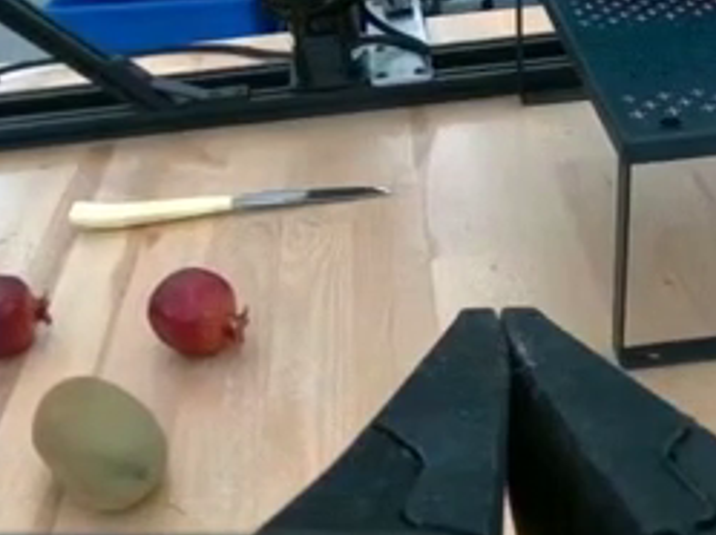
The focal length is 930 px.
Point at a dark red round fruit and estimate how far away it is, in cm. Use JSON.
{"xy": [199, 320], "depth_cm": 49.7}
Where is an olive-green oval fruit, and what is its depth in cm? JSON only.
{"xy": [96, 430], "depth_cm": 41.4}
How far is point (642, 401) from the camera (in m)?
0.079
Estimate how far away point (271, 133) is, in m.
0.732
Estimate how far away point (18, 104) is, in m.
0.773
